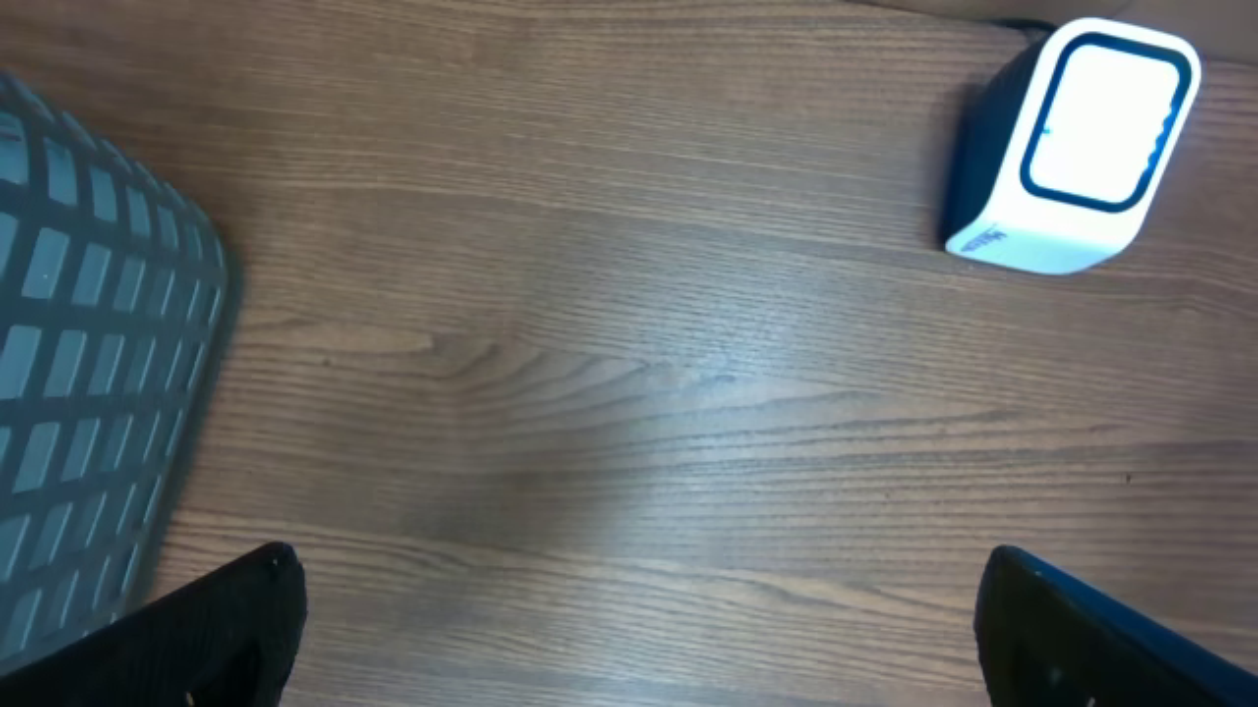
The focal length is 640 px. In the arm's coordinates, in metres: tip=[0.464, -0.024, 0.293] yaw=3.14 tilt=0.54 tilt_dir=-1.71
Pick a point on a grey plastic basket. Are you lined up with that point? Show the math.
Grey plastic basket: pixel (114, 264)
Going straight down, the gripper lands at: (591, 449)
Error right in the image ≈ -0.202 m
Error up in the image ≈ 0.084 m
Image right, in the arm's axes = (cos(yaw), sin(yaw)) = (cos(3.14), sin(3.14)) = (-1.000, 0.002)
Image up, in the arm's axes = (-sin(yaw), cos(yaw)) = (-0.002, -1.000)
Move = error right × image right + error up × image up = -0.202 × (-1.000, 0.002) + 0.084 × (-0.002, -1.000) = (0.202, -0.084) m
Goal = tip + move = (0.464, -0.024) + (0.202, -0.084) = (0.666, -0.108) m
Length of the move = √(0.202² + (-0.084)²) = 0.219 m
Lined up (within 0.02 m)? 0.219 ≥ 0.02, so no
